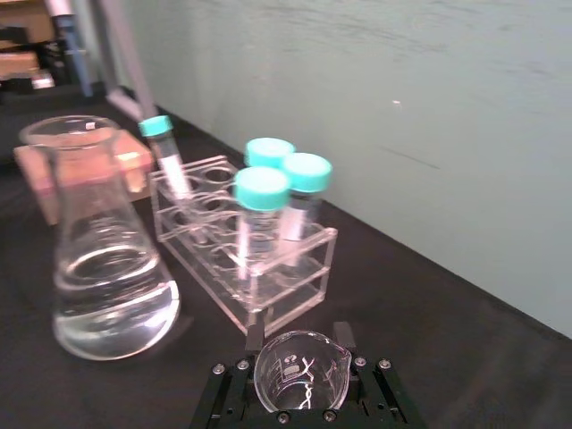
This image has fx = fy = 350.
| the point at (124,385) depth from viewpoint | 22.1 cm |
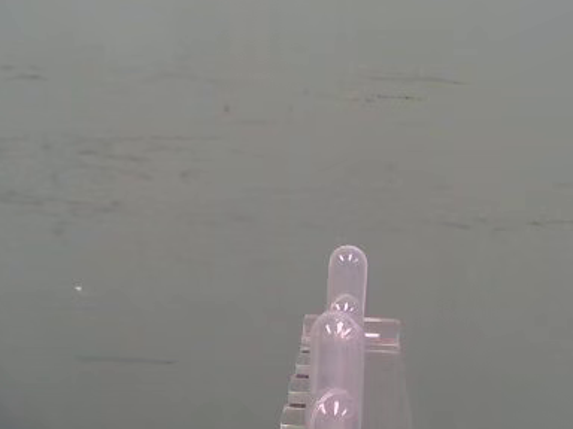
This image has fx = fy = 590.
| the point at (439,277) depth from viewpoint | 58.1 cm |
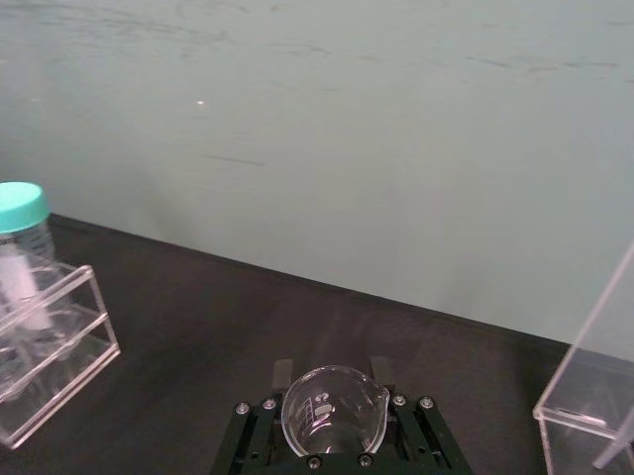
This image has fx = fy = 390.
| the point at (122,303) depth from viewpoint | 30.6 cm |
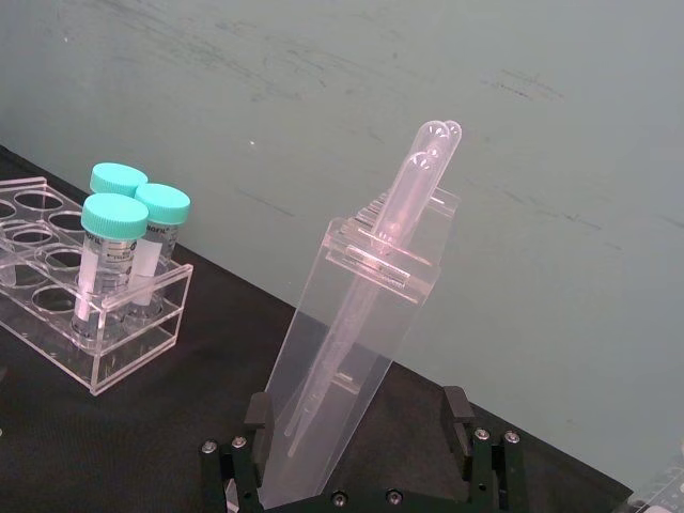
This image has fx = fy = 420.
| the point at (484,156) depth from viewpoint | 56.5 cm |
